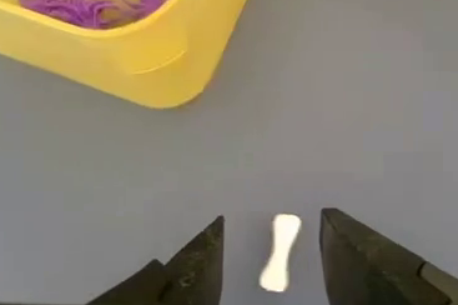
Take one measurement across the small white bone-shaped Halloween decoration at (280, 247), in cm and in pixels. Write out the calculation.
Actual span ≈ 2.5 cm
Edge pixels: (272, 290), (288, 214)
Span in the image = √((288 - 272)² + (290 - 214)²) = 78 px
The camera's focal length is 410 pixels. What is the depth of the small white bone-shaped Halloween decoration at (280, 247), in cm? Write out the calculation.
Depth = focal length × actual span / span in the image = 410 × 2.5 / 78 = 13.1 cm
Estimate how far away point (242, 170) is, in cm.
14.1
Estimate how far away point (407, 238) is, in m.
0.130
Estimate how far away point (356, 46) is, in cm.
14.8
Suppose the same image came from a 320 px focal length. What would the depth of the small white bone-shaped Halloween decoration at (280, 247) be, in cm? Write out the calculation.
Depth = focal length × actual span / span in the image = 320 × 2.5 / 78 = 10.3 cm
